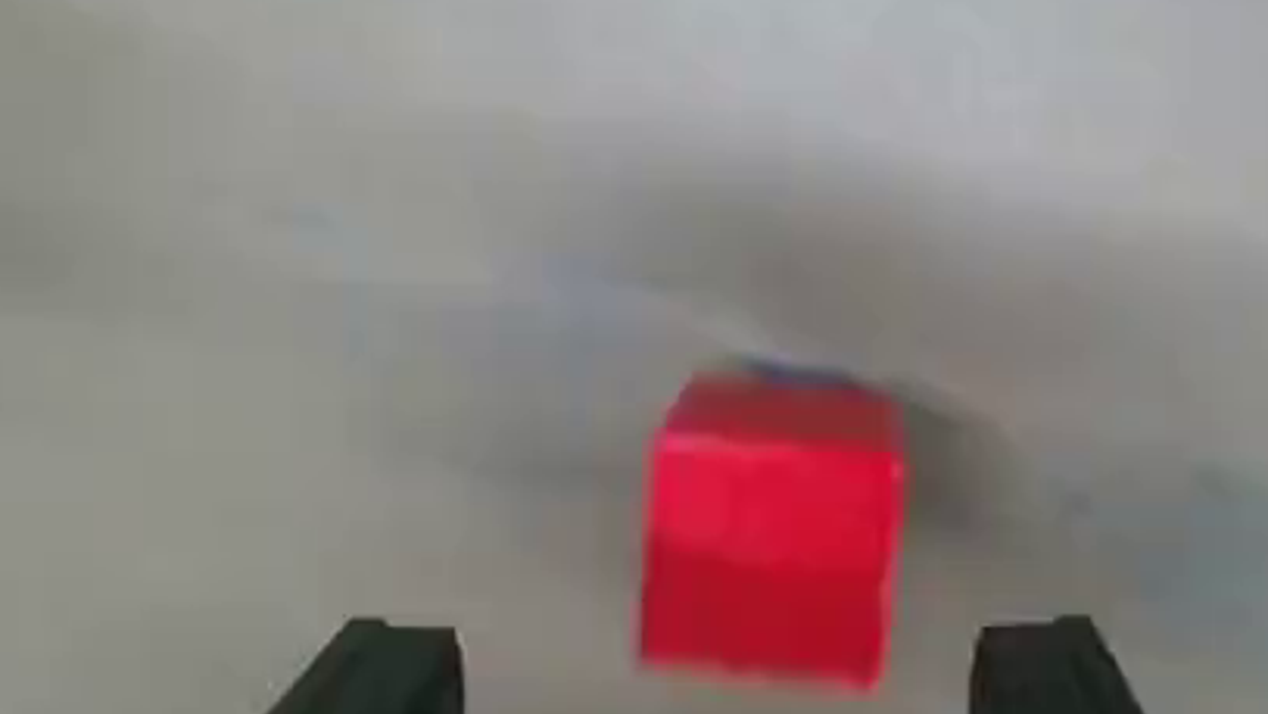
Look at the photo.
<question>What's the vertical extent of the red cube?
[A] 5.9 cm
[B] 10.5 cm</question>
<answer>B</answer>
